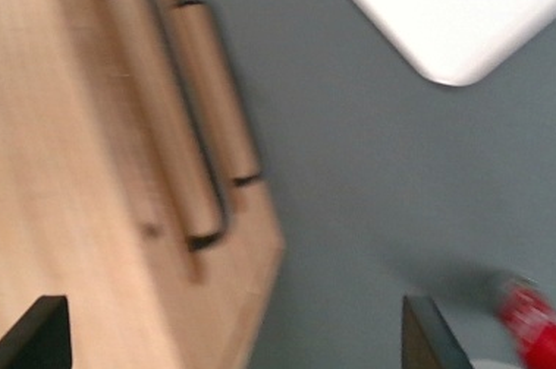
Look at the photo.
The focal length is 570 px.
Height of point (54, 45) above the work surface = 0.34 m
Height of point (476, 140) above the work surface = 0.00 m
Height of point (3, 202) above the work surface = 0.34 m
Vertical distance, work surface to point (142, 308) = 0.34 m
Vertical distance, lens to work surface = 0.60 m
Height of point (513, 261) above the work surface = 0.00 m
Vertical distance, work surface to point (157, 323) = 0.34 m
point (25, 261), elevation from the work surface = 0.34 m
